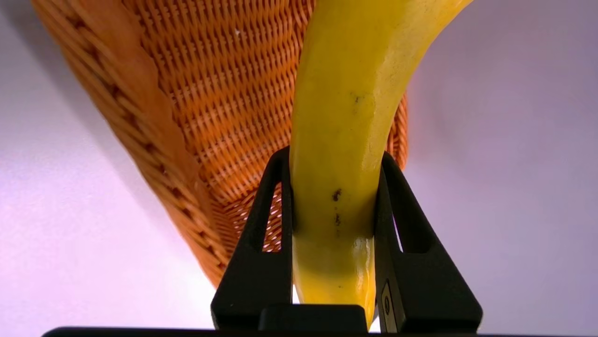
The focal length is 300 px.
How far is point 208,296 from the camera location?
293mm

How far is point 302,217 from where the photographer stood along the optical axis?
10.1 cm

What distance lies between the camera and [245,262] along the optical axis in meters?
0.077

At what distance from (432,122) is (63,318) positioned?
379 mm

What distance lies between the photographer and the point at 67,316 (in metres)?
0.211

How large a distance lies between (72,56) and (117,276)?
18.1cm

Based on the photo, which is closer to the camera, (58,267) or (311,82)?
(311,82)

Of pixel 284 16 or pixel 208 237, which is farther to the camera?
pixel 284 16

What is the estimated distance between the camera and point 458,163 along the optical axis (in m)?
0.363

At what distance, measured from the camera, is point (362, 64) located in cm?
7.7

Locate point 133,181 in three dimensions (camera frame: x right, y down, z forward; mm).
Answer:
(-120, 8, 215)

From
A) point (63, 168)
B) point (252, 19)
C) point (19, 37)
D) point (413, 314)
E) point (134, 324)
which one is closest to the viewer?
point (413, 314)

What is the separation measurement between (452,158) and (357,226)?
0.310m

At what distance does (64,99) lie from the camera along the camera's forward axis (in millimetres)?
175

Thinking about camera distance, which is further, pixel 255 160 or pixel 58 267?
pixel 255 160

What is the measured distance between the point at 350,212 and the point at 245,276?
0.129 feet

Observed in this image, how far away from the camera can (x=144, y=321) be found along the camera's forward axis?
9.97 inches

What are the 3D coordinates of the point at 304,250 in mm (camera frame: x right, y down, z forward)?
(1, 28, 107)

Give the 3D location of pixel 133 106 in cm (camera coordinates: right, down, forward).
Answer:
(-6.5, -2.5, 11.6)

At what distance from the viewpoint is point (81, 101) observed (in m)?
0.181

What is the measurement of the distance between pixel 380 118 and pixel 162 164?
0.316 ft

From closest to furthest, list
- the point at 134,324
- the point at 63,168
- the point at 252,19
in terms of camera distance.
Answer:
the point at 63,168 → the point at 252,19 → the point at 134,324

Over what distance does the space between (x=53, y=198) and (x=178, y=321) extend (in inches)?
6.19
